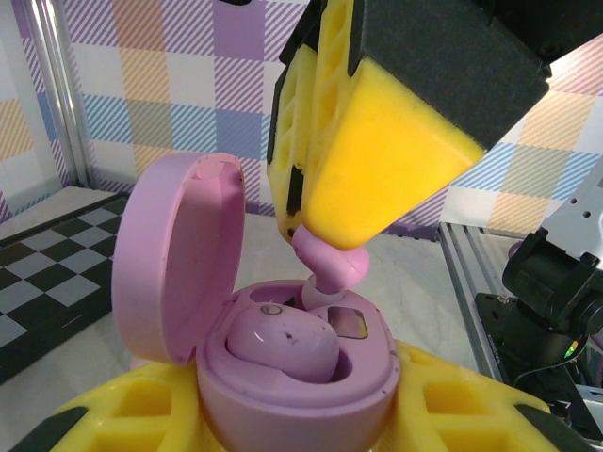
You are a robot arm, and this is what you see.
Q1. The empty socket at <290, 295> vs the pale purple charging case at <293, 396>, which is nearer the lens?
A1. Looks like the pale purple charging case.

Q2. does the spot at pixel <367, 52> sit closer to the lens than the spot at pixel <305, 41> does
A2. yes

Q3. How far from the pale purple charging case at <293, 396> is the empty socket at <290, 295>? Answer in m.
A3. That's roughly 0.045 metres.

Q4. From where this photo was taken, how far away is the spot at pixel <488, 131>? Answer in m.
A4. 0.080 metres or so.

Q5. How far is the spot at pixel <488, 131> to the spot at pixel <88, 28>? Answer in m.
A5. Best guess: 0.768 metres.

